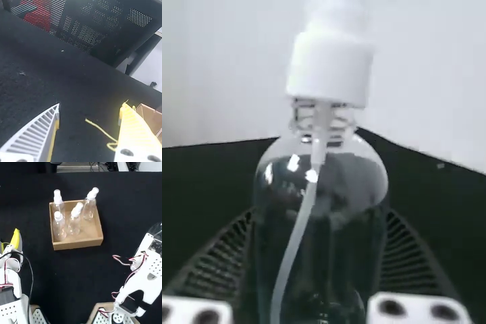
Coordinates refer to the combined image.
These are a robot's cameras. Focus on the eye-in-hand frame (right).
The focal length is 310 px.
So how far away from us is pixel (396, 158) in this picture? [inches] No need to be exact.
14 in.
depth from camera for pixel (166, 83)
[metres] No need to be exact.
1.52 m.
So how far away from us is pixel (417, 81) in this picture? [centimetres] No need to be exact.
43 cm.
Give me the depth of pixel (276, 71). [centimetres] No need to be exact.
75 cm.
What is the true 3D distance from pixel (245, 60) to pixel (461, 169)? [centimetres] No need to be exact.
72 cm.
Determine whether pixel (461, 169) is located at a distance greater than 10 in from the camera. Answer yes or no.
Yes.
